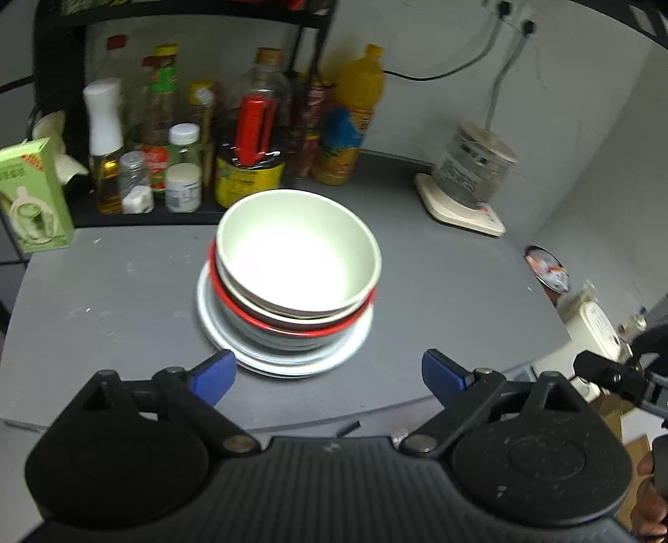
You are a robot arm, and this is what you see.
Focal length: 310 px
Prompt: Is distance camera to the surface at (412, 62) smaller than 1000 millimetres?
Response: yes

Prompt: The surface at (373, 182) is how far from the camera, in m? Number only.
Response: 0.658

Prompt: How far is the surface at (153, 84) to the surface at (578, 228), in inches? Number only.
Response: 54.4

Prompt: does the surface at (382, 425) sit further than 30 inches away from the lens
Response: no

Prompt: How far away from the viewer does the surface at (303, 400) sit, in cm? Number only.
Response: 32.4

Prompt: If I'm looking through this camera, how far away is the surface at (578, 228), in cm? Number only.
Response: 93.6

